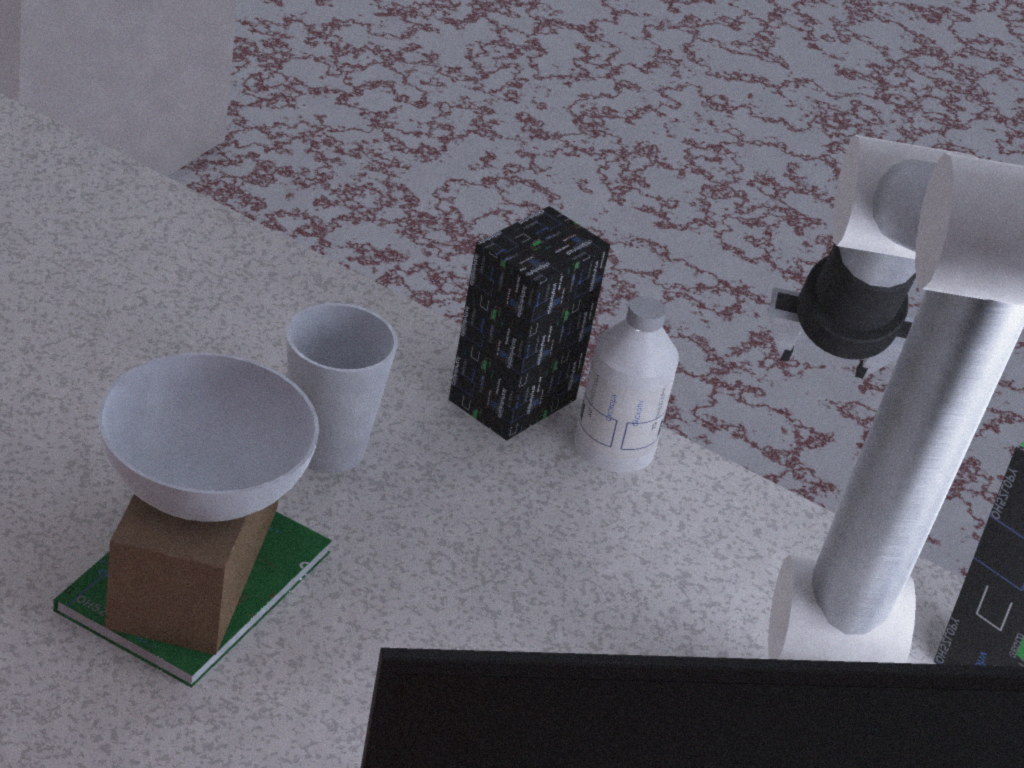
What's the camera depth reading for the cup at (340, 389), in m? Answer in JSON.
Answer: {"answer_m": 1.73}
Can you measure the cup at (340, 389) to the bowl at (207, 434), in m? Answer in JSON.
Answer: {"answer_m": 0.13}
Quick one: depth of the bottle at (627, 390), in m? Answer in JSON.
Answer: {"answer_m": 1.80}
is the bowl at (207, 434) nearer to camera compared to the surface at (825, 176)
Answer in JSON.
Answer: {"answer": true}
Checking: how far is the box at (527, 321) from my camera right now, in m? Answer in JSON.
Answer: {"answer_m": 1.78}
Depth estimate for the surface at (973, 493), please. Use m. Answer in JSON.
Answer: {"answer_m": 3.28}
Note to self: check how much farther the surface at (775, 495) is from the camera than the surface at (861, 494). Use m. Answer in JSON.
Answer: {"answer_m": 0.42}
